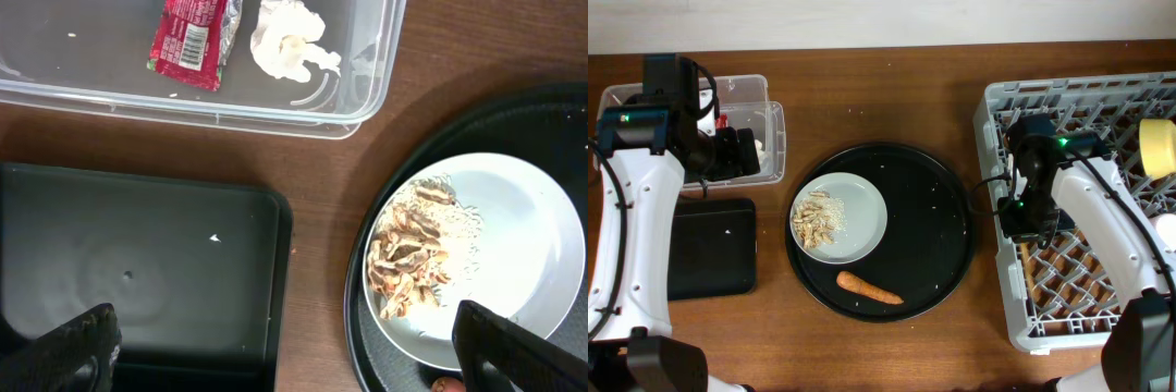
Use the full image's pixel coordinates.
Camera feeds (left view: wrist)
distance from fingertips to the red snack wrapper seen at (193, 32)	24 cm
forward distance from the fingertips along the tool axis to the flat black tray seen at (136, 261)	17 cm
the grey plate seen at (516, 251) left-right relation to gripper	Right
